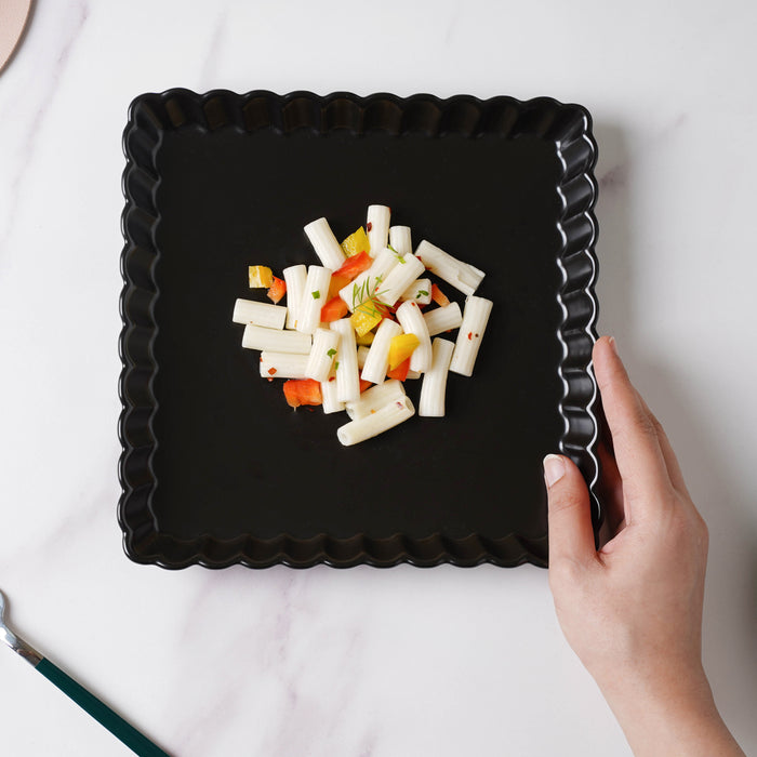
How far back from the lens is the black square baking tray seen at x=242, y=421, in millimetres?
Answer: 472 millimetres
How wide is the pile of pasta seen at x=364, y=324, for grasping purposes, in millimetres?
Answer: 115 millimetres
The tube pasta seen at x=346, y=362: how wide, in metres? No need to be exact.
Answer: 0.01 metres
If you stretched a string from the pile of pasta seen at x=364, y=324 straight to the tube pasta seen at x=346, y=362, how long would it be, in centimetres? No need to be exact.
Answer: 2 centimetres
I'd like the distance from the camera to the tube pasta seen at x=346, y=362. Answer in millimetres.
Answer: 466 millimetres
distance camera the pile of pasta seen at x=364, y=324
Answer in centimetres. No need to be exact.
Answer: 47 centimetres
